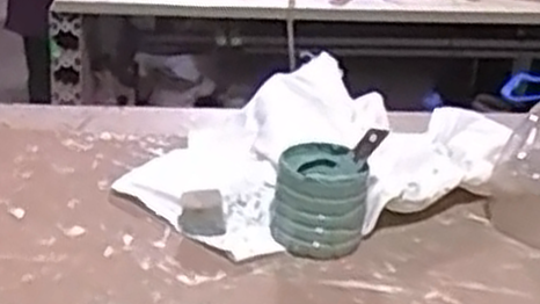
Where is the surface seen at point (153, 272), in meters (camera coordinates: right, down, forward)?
(-0.082, 0.085, 0.648)

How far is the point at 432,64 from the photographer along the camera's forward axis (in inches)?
80.68

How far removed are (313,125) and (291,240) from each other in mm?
177

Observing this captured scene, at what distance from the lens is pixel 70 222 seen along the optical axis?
0.70 meters

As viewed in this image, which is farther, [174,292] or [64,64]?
[64,64]

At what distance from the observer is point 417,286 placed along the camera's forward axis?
2.143ft

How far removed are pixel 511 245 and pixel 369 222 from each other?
0.10m

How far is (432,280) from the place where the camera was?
0.66m

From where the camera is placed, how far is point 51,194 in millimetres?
746

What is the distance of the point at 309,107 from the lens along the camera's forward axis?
32.65 inches

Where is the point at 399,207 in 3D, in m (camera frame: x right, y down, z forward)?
(0.097, 0.041, 0.723)

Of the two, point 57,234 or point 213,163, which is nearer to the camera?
point 57,234

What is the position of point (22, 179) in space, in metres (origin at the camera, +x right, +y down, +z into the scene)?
(-0.211, 0.024, 0.766)

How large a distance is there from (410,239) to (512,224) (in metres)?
0.09

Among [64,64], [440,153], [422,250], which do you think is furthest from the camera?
[64,64]

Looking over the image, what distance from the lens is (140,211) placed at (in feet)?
2.37

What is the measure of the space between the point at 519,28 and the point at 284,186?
39.31 inches

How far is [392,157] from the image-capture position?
0.74 m

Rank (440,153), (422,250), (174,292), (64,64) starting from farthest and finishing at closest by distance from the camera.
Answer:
(64,64) → (440,153) → (422,250) → (174,292)

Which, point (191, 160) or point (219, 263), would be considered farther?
point (191, 160)

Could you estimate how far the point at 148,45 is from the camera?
2072 millimetres

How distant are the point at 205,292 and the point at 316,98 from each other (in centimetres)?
26.1

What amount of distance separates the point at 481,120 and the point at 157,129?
0.30m
